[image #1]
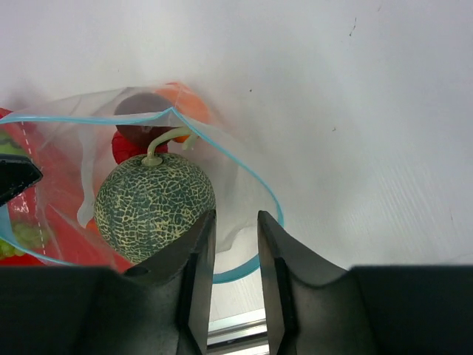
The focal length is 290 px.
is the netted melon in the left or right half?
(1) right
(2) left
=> (2) left
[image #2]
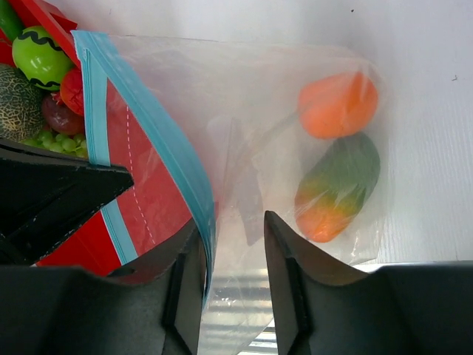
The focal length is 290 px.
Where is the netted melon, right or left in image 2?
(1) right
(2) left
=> (2) left
